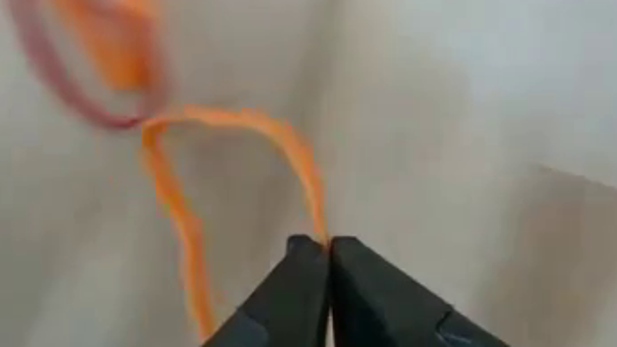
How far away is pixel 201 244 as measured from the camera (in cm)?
14.6

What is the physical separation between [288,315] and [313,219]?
71mm

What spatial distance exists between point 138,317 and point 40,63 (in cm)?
6.9

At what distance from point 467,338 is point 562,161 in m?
0.086

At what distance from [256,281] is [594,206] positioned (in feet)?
0.275

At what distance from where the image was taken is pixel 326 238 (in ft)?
0.474

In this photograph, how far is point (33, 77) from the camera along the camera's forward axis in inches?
5.53

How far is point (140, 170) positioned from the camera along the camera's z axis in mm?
143

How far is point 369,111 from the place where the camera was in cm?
14.0

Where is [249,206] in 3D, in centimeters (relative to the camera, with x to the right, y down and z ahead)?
(-1.5, 0.8, 14.4)

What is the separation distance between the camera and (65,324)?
5.89 inches

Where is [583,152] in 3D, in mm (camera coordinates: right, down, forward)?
(65, -5, 140)

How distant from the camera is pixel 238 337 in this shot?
68mm

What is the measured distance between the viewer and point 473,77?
0.139 metres

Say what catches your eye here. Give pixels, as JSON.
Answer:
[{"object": "orange rubber band", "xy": [167, 192]}]
